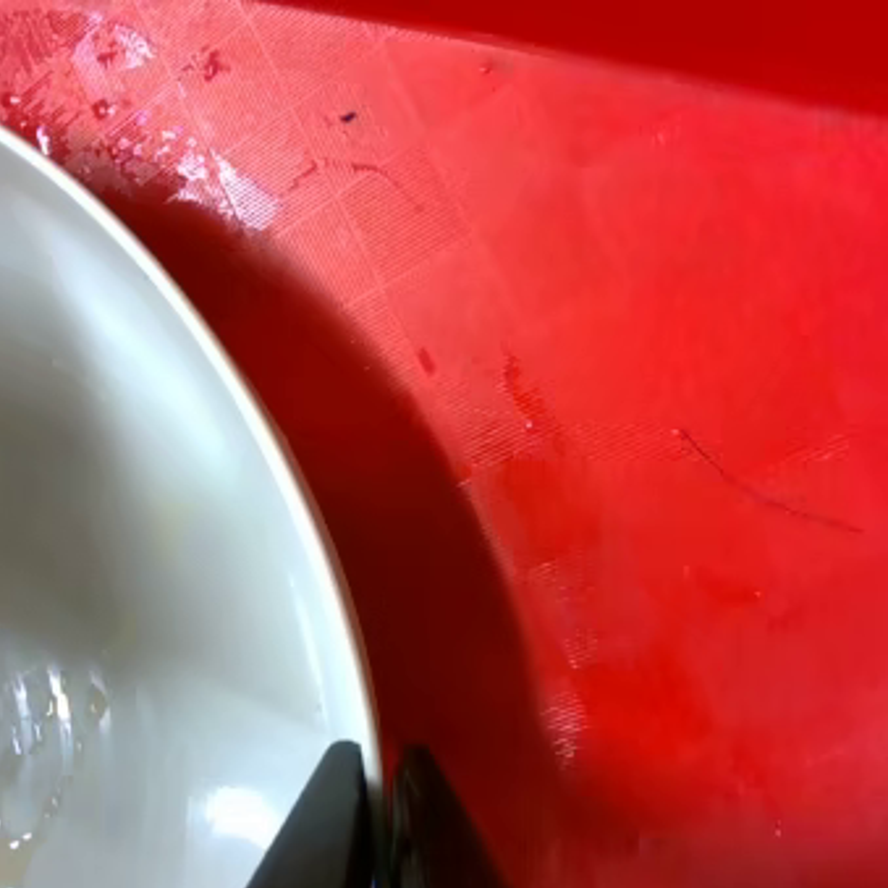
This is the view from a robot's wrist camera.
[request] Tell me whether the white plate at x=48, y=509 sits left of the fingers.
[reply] Yes
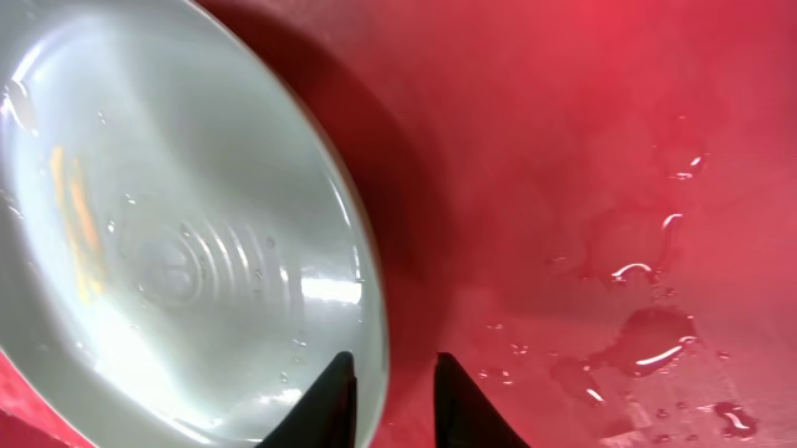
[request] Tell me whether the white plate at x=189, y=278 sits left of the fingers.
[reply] Yes
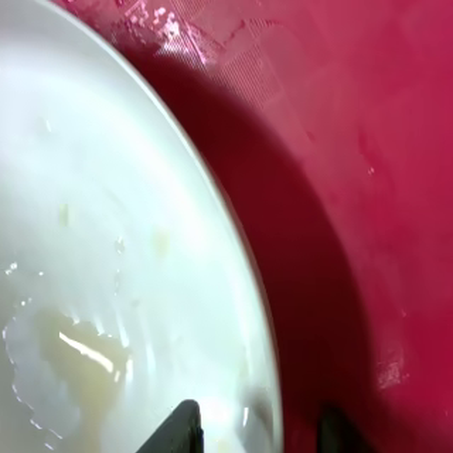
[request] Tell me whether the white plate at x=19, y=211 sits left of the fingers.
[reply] Yes
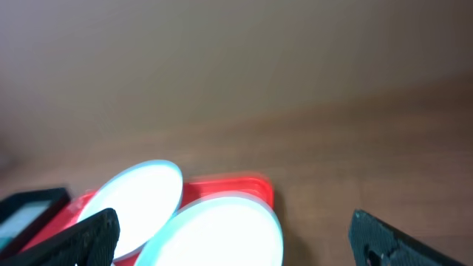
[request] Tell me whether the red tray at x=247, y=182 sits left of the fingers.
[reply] No
